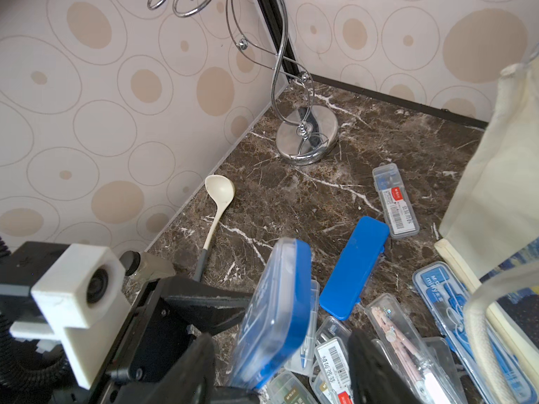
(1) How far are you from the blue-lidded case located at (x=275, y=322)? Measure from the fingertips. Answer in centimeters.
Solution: 1.0 centimeters
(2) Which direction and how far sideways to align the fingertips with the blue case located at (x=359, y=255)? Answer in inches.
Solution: 4.9 inches right
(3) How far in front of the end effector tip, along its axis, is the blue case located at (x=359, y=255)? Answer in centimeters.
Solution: 24.3 centimeters
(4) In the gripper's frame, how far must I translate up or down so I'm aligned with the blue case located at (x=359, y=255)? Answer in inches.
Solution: 5.5 inches down
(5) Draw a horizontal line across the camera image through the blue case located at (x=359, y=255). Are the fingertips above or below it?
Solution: below
